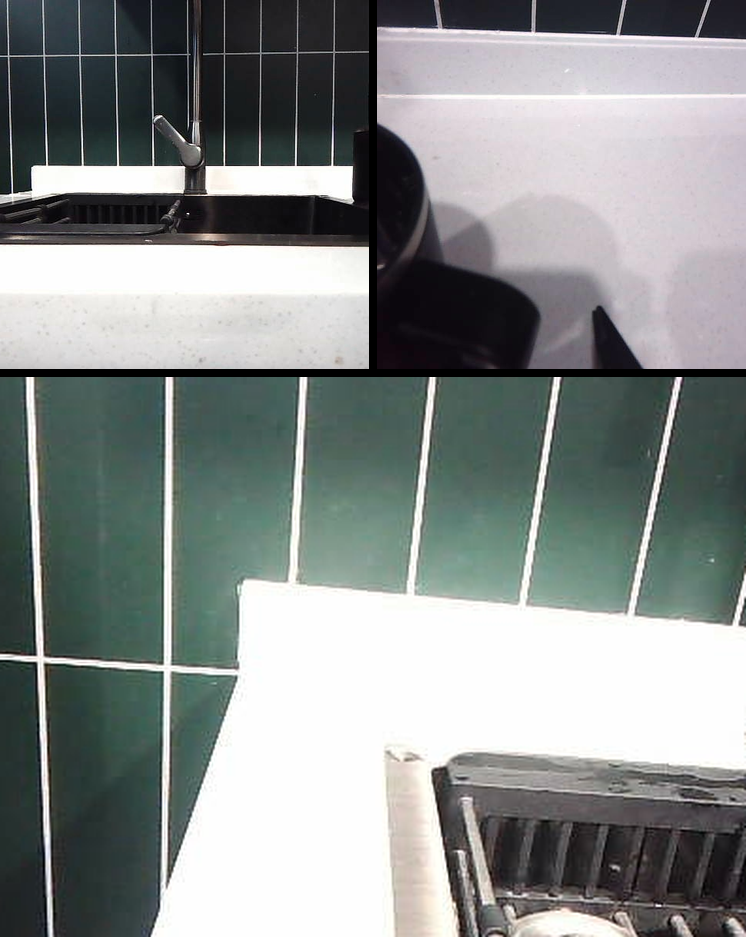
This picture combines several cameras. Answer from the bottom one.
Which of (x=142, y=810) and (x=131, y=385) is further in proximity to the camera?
(x=142, y=810)

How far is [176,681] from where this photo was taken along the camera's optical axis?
0.581m

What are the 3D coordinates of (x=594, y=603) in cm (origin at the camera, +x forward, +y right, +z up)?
(57.6, 15.2, 3.6)

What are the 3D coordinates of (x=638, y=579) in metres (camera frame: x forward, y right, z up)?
(0.571, 0.181, 0.053)

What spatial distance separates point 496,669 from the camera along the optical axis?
579 millimetres

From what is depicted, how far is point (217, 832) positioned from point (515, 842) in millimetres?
160

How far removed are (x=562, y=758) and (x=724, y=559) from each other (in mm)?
206

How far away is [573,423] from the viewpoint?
21.03 inches

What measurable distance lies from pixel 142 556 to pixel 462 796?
260 millimetres

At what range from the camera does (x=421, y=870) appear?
0.366m

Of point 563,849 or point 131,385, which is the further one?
point 131,385

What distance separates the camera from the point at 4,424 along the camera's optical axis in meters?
0.527

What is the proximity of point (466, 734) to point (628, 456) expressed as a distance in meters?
0.209

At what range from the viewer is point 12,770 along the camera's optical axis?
0.597m

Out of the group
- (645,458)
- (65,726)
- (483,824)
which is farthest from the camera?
(65,726)

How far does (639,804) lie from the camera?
440 millimetres

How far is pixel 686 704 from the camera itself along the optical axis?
0.583 meters

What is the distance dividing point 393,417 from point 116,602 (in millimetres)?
211

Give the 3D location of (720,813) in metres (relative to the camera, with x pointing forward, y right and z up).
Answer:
(0.442, 0.185, -0.084)

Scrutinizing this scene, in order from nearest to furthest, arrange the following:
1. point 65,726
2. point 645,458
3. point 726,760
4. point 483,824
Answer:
1. point 483,824
2. point 726,760
3. point 645,458
4. point 65,726

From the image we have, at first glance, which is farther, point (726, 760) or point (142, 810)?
point (142, 810)

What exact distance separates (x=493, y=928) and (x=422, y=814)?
7.9 cm

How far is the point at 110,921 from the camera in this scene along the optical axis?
0.639 metres
